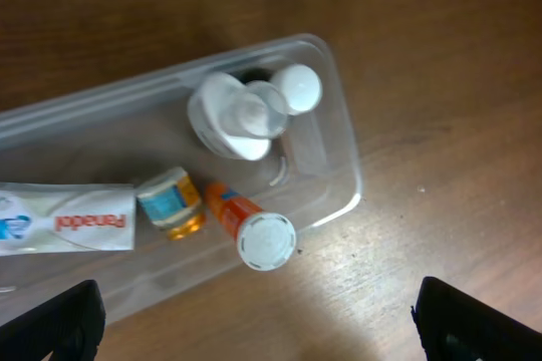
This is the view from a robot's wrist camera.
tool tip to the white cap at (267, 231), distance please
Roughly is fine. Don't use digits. eighty-nine millimetres
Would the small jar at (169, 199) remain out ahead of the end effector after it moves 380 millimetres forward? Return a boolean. false
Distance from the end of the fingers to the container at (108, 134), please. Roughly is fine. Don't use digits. two hundred thirty-six millimetres
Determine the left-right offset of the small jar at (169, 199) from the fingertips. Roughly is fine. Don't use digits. seventy-four millimetres to the left
